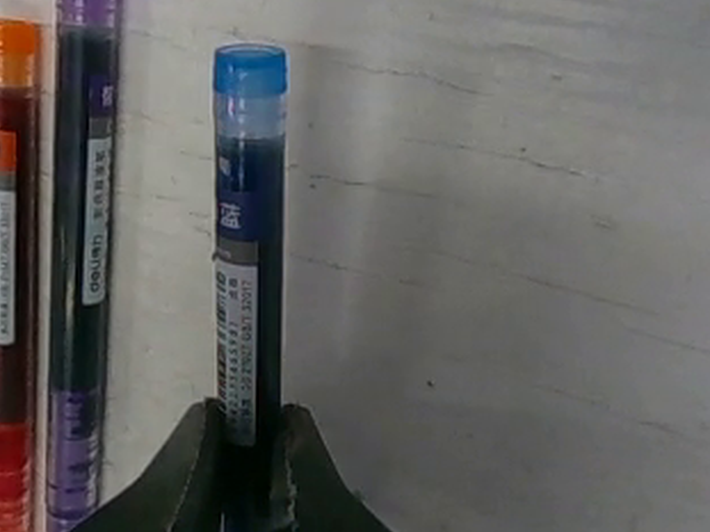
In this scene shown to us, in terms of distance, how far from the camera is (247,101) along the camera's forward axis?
11.6 cm

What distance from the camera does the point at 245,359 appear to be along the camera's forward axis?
131 millimetres

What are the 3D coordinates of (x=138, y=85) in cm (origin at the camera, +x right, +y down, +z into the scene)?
(-3.7, -3.0, 15.1)

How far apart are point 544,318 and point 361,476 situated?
0.043 meters

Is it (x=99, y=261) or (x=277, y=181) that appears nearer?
(x=277, y=181)

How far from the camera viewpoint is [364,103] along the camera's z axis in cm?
13.9

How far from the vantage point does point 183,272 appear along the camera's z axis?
0.157 meters

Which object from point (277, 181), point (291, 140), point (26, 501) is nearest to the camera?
point (277, 181)

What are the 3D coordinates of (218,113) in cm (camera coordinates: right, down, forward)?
(-1.8, -2.0, 12.0)

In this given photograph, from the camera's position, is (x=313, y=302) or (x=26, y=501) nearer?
(x=313, y=302)

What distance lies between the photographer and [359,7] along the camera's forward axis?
13.6 centimetres

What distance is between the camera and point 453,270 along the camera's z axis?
0.461ft

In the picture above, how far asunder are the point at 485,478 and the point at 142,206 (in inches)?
2.95

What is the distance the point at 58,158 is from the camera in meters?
0.150

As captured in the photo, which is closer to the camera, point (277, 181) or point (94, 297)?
point (277, 181)

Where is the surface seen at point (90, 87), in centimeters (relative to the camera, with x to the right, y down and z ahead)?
(-4.4, -2.9, 14.6)

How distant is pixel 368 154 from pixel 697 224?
0.159ft

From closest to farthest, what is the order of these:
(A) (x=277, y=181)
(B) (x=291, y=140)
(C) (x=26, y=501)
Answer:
(A) (x=277, y=181) → (B) (x=291, y=140) → (C) (x=26, y=501)

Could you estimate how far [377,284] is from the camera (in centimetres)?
14.6

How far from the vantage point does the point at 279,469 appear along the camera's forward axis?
4.89 inches

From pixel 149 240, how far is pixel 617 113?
3.16 inches

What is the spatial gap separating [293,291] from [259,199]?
31 mm

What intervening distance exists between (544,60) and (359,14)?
0.092ft
